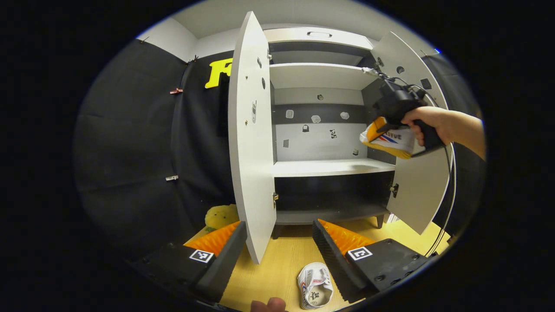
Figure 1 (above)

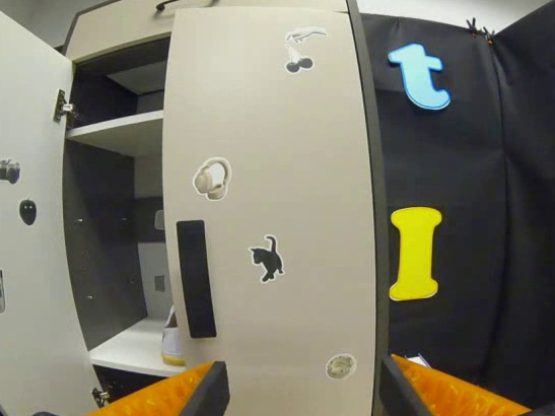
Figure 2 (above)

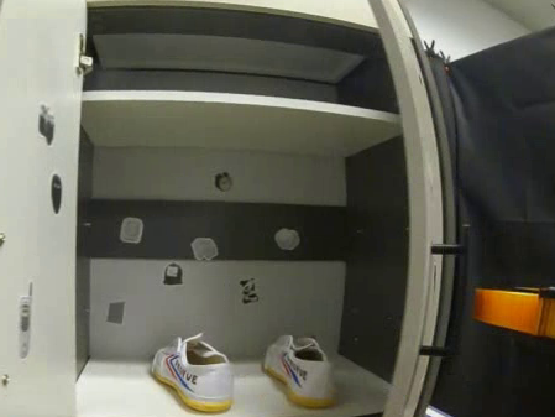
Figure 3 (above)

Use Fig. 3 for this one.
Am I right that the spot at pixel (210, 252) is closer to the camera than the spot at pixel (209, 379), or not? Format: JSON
{"result": false}
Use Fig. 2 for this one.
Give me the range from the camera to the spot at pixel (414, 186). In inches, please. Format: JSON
{"result_in": 36.7}
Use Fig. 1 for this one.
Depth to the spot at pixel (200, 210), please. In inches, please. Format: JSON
{"result_in": 34.4}
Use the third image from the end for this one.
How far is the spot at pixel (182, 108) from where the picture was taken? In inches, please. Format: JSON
{"result_in": 32.2}
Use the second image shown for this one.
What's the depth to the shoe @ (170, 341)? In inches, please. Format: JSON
{"result_in": 18.7}
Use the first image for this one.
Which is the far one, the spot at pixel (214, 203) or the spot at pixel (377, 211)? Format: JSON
{"result": "spot at pixel (214, 203)"}
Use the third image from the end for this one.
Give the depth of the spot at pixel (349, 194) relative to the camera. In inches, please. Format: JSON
{"result_in": 23.2}
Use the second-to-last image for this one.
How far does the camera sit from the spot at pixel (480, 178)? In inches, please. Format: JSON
{"result_in": 36.6}
